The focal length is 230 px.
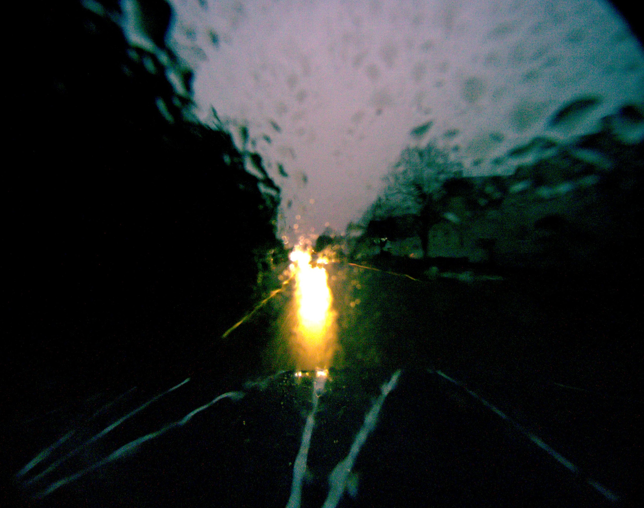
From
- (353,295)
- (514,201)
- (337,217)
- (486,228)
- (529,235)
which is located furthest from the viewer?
(337,217)

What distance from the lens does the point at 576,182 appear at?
13627 millimetres

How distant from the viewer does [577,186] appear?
1361 cm

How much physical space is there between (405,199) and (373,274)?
30.2 feet

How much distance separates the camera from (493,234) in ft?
79.8

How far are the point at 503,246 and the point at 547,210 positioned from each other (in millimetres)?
4464

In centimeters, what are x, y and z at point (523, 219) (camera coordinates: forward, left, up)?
(1719, -1524, 279)

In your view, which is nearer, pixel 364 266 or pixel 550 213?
pixel 550 213

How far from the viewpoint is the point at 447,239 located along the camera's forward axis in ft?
89.3

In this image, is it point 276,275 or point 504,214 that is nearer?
point 276,275

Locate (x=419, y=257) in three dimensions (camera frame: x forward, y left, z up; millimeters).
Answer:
(29834, -12635, -148)

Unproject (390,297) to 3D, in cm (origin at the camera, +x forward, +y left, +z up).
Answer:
(828, -247, -149)

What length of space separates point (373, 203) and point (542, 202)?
17625mm

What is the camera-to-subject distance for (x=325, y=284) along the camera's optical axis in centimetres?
1204

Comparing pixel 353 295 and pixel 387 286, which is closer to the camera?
pixel 353 295

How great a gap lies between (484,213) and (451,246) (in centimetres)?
456

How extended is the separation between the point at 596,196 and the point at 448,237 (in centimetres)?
1457

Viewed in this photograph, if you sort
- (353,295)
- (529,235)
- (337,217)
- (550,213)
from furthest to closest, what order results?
(337,217)
(529,235)
(550,213)
(353,295)

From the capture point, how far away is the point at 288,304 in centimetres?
778

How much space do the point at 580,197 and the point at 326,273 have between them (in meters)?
16.5

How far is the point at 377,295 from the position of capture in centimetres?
866

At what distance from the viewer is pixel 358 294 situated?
8.97m

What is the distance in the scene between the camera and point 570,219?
551 inches
